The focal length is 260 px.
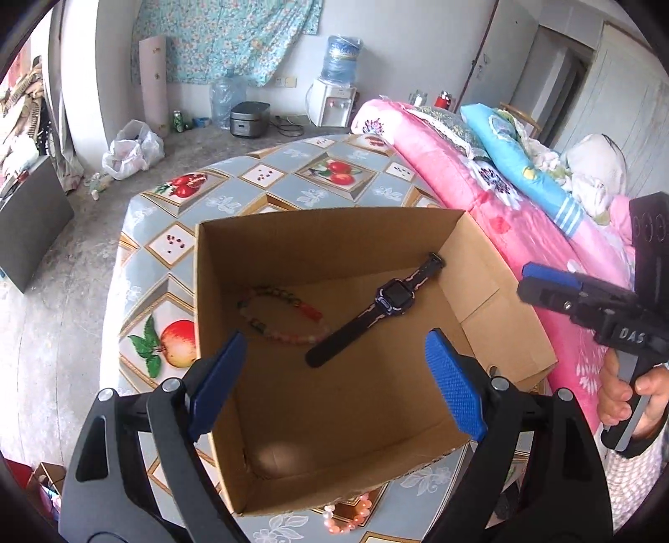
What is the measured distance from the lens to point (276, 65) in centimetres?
142.2

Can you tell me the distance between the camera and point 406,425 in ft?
0.744

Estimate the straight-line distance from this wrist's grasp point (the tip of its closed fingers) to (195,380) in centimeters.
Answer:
7.5

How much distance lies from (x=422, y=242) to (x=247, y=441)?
1.004 feet

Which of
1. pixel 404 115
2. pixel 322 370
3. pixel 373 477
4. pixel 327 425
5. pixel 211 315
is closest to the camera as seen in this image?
pixel 373 477

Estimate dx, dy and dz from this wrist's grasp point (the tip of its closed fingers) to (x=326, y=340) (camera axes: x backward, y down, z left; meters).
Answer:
(-0.139, 0.045, 0.010)

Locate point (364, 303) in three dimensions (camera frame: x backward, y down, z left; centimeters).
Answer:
(-31.2, 4.6, -3.5)

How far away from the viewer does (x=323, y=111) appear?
172.2 cm

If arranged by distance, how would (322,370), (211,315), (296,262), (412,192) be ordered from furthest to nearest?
(412,192) → (296,262) → (322,370) → (211,315)

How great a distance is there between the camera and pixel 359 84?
173.6 centimetres

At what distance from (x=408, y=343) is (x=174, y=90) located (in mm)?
2147

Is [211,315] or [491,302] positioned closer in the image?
[211,315]

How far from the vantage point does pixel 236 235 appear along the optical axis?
0.733 ft

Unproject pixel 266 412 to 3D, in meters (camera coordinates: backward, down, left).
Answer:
(-0.212, 0.141, 0.067)

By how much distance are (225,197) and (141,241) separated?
157mm

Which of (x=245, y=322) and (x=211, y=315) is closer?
(x=211, y=315)

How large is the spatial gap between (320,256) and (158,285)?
0.208 meters

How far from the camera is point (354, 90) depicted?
161.4 centimetres

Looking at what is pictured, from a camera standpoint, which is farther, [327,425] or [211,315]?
[327,425]

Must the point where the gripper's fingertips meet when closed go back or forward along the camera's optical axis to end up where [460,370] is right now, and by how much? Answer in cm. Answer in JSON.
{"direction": "back", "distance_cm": 5.0}

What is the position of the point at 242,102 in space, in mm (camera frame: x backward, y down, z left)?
(-1451, -1147, 658)

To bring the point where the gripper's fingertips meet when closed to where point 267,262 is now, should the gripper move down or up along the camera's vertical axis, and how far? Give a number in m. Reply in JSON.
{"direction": "up", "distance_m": 0.039}

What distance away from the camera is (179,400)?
0.064m

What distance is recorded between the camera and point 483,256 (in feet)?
0.893

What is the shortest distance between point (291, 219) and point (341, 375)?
0.165 m

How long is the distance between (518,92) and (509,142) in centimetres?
265.7

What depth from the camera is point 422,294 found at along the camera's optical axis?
33.8 centimetres
